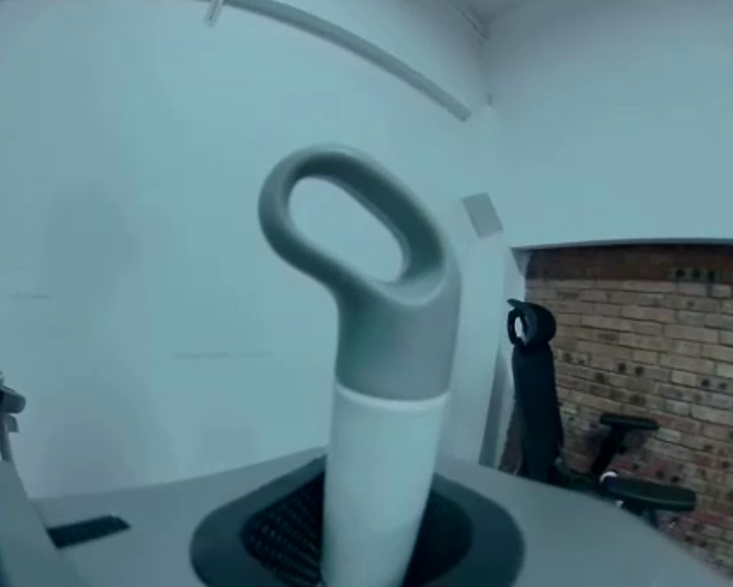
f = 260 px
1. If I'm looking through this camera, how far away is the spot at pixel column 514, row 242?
111.7 cm
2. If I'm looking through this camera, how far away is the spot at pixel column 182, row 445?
58.3 cm
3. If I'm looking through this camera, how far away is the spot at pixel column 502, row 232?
117.1 cm
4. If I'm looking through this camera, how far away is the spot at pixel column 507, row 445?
117.3 cm
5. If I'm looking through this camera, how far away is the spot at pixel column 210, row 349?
64.8 cm
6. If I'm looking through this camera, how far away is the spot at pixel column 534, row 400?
65.9 cm
